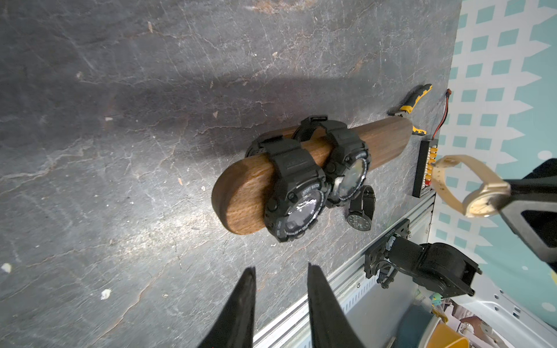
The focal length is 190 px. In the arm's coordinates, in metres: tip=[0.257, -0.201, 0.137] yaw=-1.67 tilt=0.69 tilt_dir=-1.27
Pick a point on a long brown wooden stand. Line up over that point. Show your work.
Long brown wooden stand: at (242, 189)
Where the gripper would land: (204, 200)
Gap right in the picture ≈ 0.000 m
Gap up in the picture ≈ 0.034 m
Picture right, in the arm's axes = (cos(yaw), sin(yaw)) = (cos(-1.67), sin(-1.67)) = (-0.099, -0.995)
Picture up, in the arm's axes = (-sin(yaw), cos(yaw)) = (0.995, -0.099)
Move = gap right × picture right + gap up × picture up = 0.000 × (-0.099, -0.995) + 0.034 × (0.995, -0.099) = (0.034, -0.003) m
Target = tip + move = (0.257, -0.201) + (0.034, -0.003) = (0.291, -0.204) m
Length of the move = √(0.034² + (-0.003)²) = 0.034 m
Lined up before the move (within 0.02 m)? 0.034 ≥ 0.02, so no
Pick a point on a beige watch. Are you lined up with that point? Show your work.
Beige watch: at (480, 203)
Where the gripper would land: (204, 200)
Gap right in the picture ≈ 0.191 m
Gap up in the picture ≈ 0.004 m
Picture right, in the arm's axes = (cos(yaw), sin(yaw)) = (cos(-1.67), sin(-1.67)) = (-0.099, -0.995)
Picture up, in the arm's axes = (-sin(yaw), cos(yaw)) = (0.995, -0.099)
Move = gap right × picture right + gap up × picture up = 0.191 × (-0.099, -0.995) + 0.004 × (0.995, -0.099) = (-0.015, -0.190) m
Target = tip + move = (0.257, -0.201) + (-0.015, -0.190) = (0.242, -0.391) m
Length of the move = √((-0.015)² + (-0.190)²) = 0.191 m
Lined up (within 0.02 m)? 0.191 ≥ 0.02, so no
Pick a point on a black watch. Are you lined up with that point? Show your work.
Black watch: at (347, 167)
Where the gripper would land: (204, 200)
Gap right in the picture ≈ 0.078 m
Gap up in the picture ≈ 0.039 m
Picture right, in the arm's axes = (cos(yaw), sin(yaw)) = (cos(-1.67), sin(-1.67)) = (-0.099, -0.995)
Picture up, in the arm's axes = (-sin(yaw), cos(yaw)) = (0.995, -0.099)
Move = gap right × picture right + gap up × picture up = 0.078 × (-0.099, -0.995) + 0.039 × (0.995, -0.099) = (0.031, -0.081) m
Target = tip + move = (0.257, -0.201) + (0.031, -0.081) = (0.288, -0.282) m
Length of the move = √(0.031² + (-0.081)²) = 0.087 m
Lined up (within 0.02 m)? 0.087 ≥ 0.02, so no
